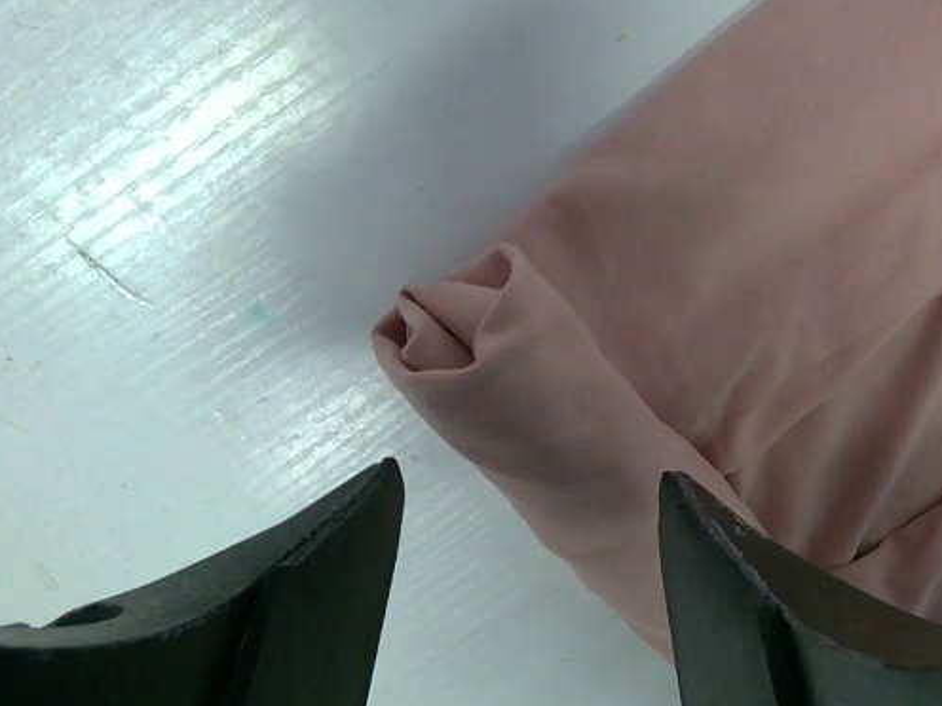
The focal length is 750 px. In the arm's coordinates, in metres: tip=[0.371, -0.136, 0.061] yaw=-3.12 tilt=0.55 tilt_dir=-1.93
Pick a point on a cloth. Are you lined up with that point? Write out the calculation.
Cloth: pixel (849, 281)
Where the gripper would land: (512, 442)
Offset right in the picture ≈ 0.096 m
Offset up in the picture ≈ 0.027 m
Picture right, in the arm's axes = (cos(yaw), sin(yaw)) = (cos(-3.12), sin(-3.12)) = (-1.000, -0.022)
Picture up, in the arm's axes = (-sin(yaw), cos(yaw)) = (0.022, -1.000)
Move = offset right · picture right + offset up · picture up = 0.096 · (-1.000, -0.022) + 0.027 · (0.022, -1.000) = (-0.095, -0.029) m
New position = tip + move = (0.371, -0.136) + (-0.095, -0.029) = (0.276, -0.165) m
Distance to move = √((-0.095)² + (-0.029)²) = 0.099 m
Lined up (within 0.02 m)? 0.099 ≥ 0.02, so no
